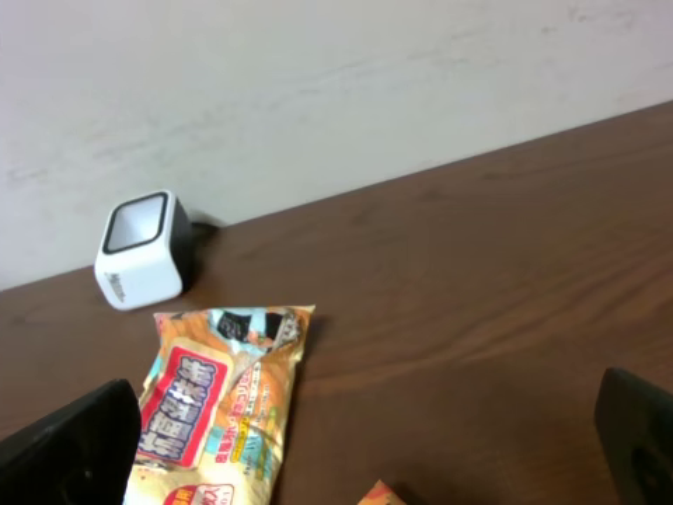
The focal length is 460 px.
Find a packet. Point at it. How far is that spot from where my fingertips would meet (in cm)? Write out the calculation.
Where the fingertips would meet: at (356, 417), depth ~ 9.5 cm
Packet: at (219, 379), depth ~ 31.3 cm
Forward = object depth - fingertip depth = 31.3 - 9.5 = 21.8 cm
Right of the fingertips ~ -9.5 cm
Down from the fingertips ~ 5.4 cm
Total distance = sqrt(forward**2 + right**2 + down**2) = sqrt(21.8**2 + (-9.5)**2 + 5.4**2) = 24.4 cm
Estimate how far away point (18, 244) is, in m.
0.616
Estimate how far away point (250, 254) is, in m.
0.528
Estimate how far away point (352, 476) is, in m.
0.262
